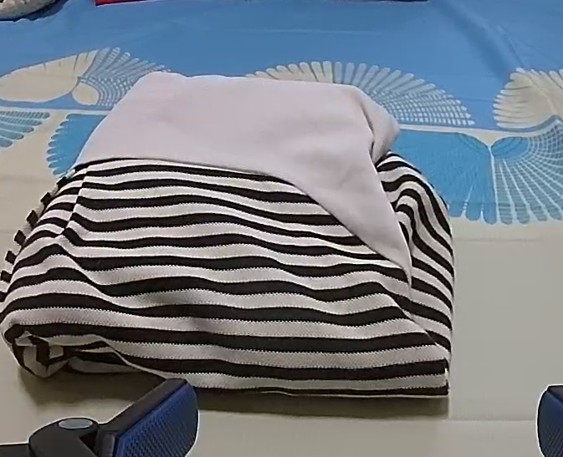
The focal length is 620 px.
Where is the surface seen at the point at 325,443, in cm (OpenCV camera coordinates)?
(2.1, 11.4, 31.8)

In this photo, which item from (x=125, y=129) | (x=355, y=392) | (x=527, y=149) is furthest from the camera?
(x=527, y=149)

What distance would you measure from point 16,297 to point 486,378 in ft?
0.903

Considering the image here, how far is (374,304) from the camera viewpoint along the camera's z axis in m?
0.333

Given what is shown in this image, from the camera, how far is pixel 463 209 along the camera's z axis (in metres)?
0.489

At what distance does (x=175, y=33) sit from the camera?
0.828m

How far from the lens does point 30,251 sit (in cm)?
34.9

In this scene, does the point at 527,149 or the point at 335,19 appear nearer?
the point at 527,149

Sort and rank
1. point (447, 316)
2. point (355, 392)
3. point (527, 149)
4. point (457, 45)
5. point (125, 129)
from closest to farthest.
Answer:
point (355, 392)
point (447, 316)
point (125, 129)
point (527, 149)
point (457, 45)

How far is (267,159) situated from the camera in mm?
417

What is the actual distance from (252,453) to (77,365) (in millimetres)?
120

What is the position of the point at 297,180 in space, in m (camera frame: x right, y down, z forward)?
(0.010, -0.031, 0.402)

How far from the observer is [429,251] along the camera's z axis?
0.402m

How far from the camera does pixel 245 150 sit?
42.2 centimetres

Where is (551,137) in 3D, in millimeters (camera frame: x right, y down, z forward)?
(267, -93, 579)

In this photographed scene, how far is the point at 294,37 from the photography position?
0.818 meters

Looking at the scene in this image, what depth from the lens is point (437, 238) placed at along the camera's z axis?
1.352ft

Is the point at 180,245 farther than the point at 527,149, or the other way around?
the point at 527,149

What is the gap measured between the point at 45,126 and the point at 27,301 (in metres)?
0.353

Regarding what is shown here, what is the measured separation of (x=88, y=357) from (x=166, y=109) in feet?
0.636

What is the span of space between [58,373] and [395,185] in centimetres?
24.7

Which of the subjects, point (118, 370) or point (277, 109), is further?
point (277, 109)

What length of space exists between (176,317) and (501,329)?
0.663 ft
